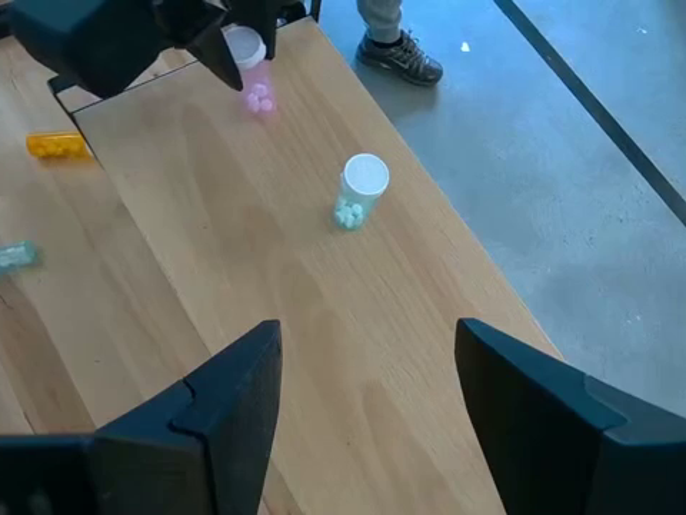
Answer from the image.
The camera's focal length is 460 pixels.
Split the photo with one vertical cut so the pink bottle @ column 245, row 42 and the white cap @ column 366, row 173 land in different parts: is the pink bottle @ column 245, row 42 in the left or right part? left
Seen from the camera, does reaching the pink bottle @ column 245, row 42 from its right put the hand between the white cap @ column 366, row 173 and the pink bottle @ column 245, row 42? yes
